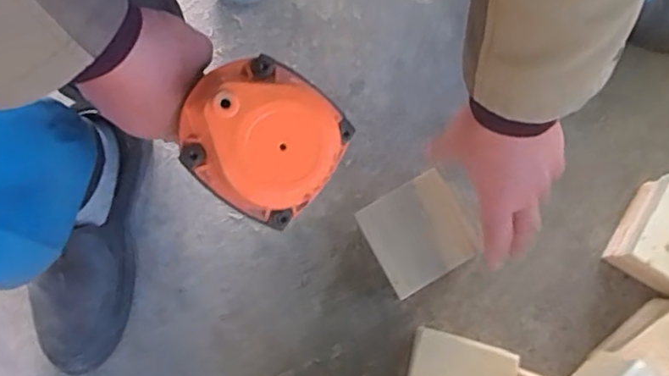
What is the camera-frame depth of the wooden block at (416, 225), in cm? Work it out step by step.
Edge pixels: (375, 258), (464, 208)
Actual size across the view ≈ 10.3 cm
Apparent size = √((464 − 375)² + (258 − 208)²) = 102 px
Focal length ≈ 590 px
Depth = focal length × actual size / apparent size = 590 × 10.3 / 102 = 59.6 cm
